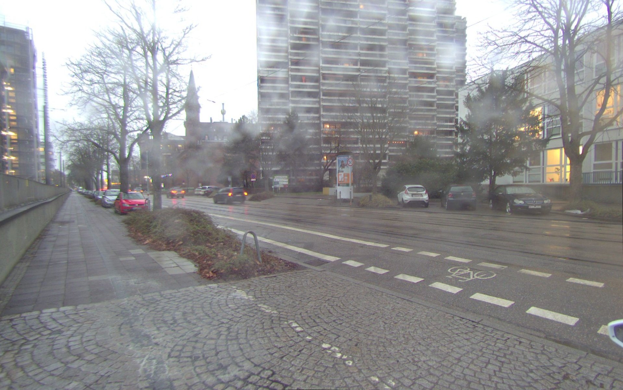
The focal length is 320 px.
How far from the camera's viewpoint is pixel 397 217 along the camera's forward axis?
13869 millimetres

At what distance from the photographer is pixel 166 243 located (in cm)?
822

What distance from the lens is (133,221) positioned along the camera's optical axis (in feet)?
40.4

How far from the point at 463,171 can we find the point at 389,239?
683 inches

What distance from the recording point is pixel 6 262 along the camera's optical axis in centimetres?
557

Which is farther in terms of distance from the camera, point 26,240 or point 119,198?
point 119,198

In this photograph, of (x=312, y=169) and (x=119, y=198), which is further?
(x=312, y=169)

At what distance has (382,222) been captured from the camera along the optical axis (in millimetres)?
12118

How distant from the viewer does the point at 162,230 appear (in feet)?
30.1

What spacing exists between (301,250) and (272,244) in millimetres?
1274

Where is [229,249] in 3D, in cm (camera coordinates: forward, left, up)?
(742, 196, -116)

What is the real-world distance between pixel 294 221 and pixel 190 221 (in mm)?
4547

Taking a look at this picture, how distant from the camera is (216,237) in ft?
28.6

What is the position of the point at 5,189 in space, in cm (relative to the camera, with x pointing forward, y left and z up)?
(652, 631, 15)

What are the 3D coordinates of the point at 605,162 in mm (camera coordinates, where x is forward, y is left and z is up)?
(24270, -22138, 2536)

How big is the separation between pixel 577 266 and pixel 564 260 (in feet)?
1.22

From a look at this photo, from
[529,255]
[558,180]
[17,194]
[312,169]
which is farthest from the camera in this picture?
[312,169]

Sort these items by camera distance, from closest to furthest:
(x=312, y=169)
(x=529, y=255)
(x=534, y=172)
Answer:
(x=529, y=255), (x=534, y=172), (x=312, y=169)

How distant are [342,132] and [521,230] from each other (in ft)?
53.0

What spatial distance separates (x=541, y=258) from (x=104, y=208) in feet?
81.7

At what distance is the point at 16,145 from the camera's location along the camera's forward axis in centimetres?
5537

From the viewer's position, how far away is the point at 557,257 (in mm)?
6348
